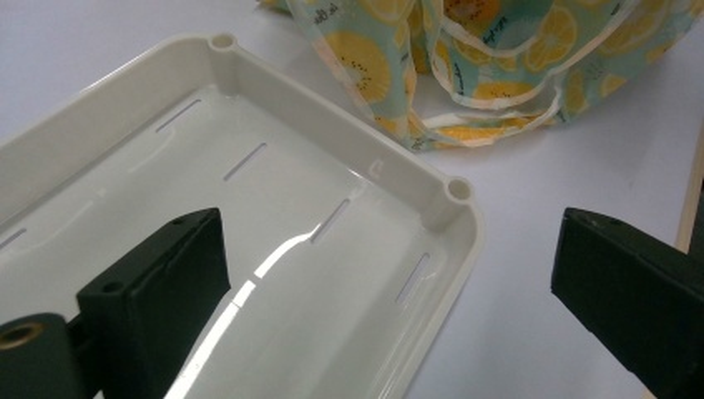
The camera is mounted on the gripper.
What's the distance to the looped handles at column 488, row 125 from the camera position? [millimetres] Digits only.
249
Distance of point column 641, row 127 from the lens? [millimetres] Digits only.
284
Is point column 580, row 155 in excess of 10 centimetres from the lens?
yes
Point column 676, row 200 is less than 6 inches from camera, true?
no
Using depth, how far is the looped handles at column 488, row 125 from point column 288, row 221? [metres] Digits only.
0.15
